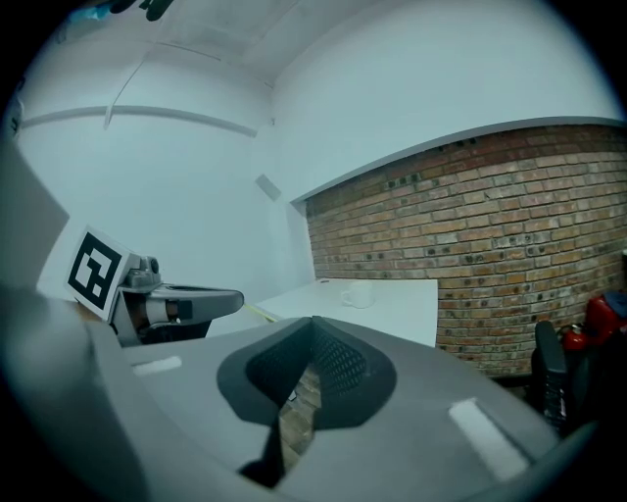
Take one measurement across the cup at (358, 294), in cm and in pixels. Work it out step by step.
Actual size: about 12.8 cm
Edges: (341, 296), (372, 293)
Apparent size = sqrt((372 - 341)^2 + (296 - 293)^2) = 31 px
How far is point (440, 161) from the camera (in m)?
0.573
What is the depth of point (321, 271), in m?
1.219
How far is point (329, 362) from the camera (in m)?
0.080
